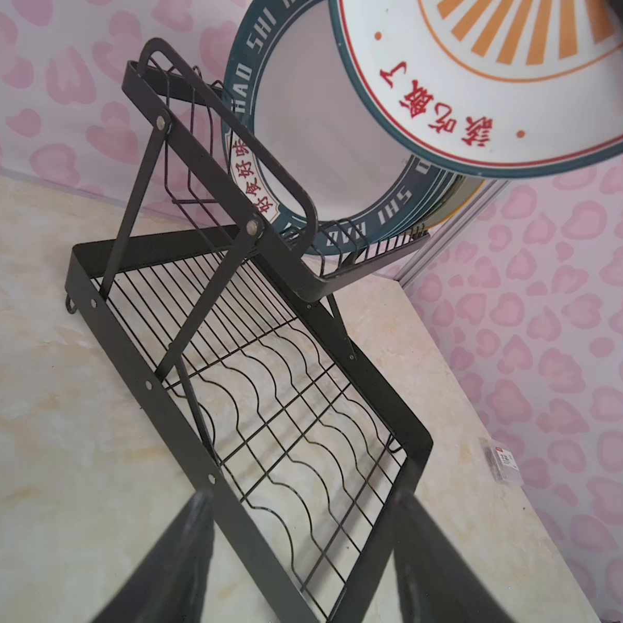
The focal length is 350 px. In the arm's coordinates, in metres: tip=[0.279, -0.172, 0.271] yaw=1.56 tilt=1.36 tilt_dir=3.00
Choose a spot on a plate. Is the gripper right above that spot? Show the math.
Plate: pixel (505, 87)
Spot straight below the gripper: below the picture
Error right in the picture ≈ 0.044 m
Error up in the picture ≈ 0.144 m
Picture right, in the arm's axes = (cos(yaw), sin(yaw)) = (cos(1.56), sin(1.56)) = (0.011, 1.000)
Picture up, in the arm's axes = (-sin(yaw), cos(yaw)) = (-1.000, 0.011)
Move = error right × picture right + error up × picture up = 0.044 × (0.011, 1.000) + 0.144 × (-1.000, 0.011) = (-0.144, 0.046) m
Goal = tip + move = (0.279, -0.172) + (-0.144, 0.046) = (0.135, -0.126) m
Length of the move = √((-0.144)² + 0.046²) = 0.151 m
Lined up (within 0.02 m)? 0.151 ≥ 0.02, so no
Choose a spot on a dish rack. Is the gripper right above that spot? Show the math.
Dish rack: pixel (287, 429)
Spot straight below the gripper: below the picture
Error right in the picture ≈ 0.136 m
Error up in the picture ≈ 0.192 m
Picture right, in the arm's axes = (cos(yaw), sin(yaw)) = (cos(1.56), sin(1.56)) = (0.011, 1.000)
Picture up, in the arm's axes = (-sin(yaw), cos(yaw)) = (-1.000, 0.011)
Move = error right × picture right + error up × picture up = 0.136 × (0.011, 1.000) + 0.192 × (-1.000, 0.011) = (-0.191, 0.138) m
Goal = tip + move = (0.279, -0.172) + (-0.191, 0.138) = (0.088, -0.034) m
Length of the move = √((-0.191)² + 0.138²) = 0.236 m
Lined up (within 0.02 m)? 0.236 ≥ 0.02, so no
